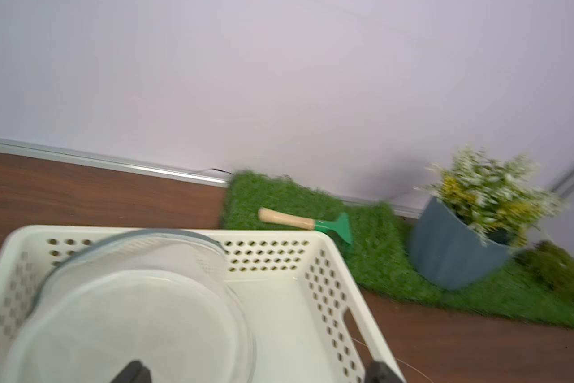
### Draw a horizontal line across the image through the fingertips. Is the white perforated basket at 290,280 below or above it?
above

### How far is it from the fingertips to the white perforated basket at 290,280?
~33.5cm

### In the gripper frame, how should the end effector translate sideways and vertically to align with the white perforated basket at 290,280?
right: 5.1cm; down: 19.9cm

